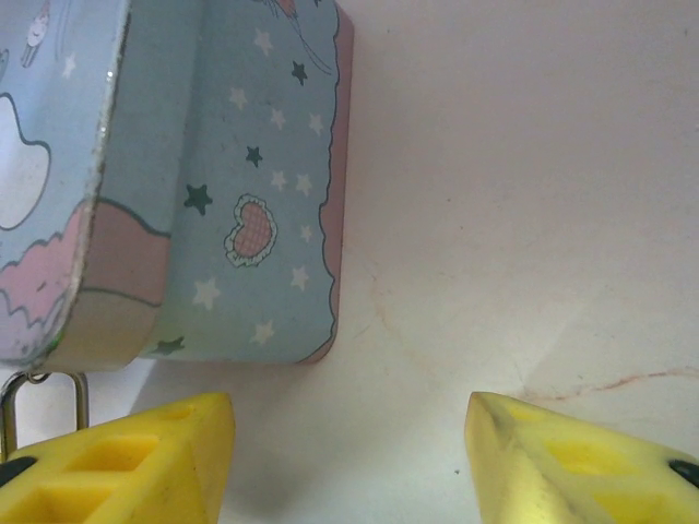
> Which is farther from the spot the photo was taken from, point <541, 255> or point <235, 488>? Reply in plain English.
Of point <541, 255> and point <235, 488>, the camera is farther from point <235, 488>.
> Which is farther from the spot the photo was taken from, point <520, 322> or point <376, 333>? Reply in plain English.
Of point <520, 322> and point <376, 333>, the camera is farther from point <376, 333>.
> Which is farther from the spot the photo was taken from, point <458, 81> or point <554, 367>? Reply in plain English.
Of point <458, 81> and point <554, 367>, the camera is farther from point <458, 81>.
> Point <405, 333>: more than 200mm from the lens or not?
no
> Give me the direct distance from point <376, 333> to point <405, 333>. Use millimeters. Reply in plain English.
The 3D distance between point <376, 333> and point <405, 333> comes to 9mm.
> How far would I have to move to get from point <458, 81> to point <541, 255> in a straight line, in millimeters? Reply in plain English.
The direct distance between point <458, 81> and point <541, 255> works out to 56mm.
